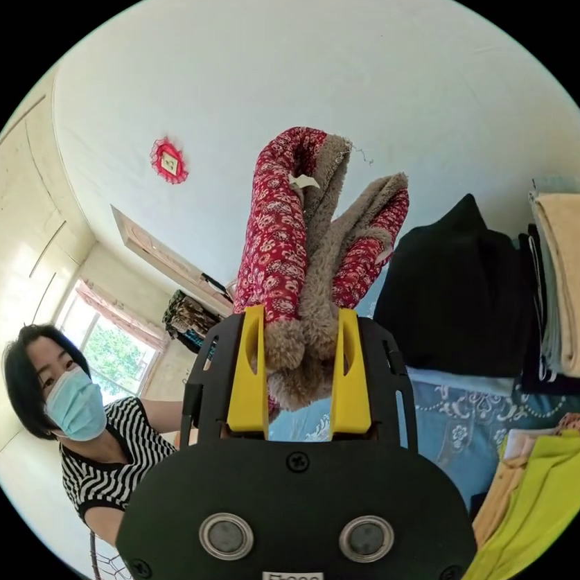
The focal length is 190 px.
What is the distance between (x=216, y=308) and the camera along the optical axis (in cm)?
220.8

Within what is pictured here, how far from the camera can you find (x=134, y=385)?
2.19 m

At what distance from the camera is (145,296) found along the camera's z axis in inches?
97.17

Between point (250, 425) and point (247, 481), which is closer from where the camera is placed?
point (247, 481)

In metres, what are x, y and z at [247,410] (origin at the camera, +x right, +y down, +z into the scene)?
(-0.015, 0.042, 0.059)

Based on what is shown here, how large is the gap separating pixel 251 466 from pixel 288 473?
1.0 cm

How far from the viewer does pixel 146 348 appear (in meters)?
2.40

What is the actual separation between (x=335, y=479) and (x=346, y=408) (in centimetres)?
2.7

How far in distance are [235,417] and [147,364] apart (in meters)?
3.31

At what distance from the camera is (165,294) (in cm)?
262.6

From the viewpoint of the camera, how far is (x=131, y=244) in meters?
1.79

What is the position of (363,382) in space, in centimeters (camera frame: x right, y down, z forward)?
(2.9, 3.6, 6.7)

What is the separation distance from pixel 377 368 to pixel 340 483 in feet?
0.16

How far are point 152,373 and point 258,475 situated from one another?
3.27 m

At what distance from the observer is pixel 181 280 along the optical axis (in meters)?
2.05

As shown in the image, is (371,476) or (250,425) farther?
(250,425)

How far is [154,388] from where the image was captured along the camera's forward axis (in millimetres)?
2275

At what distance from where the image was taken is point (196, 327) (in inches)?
84.14

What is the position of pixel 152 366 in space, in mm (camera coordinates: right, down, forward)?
(-2054, 1072, 2339)

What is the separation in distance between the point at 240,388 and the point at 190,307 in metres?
2.44
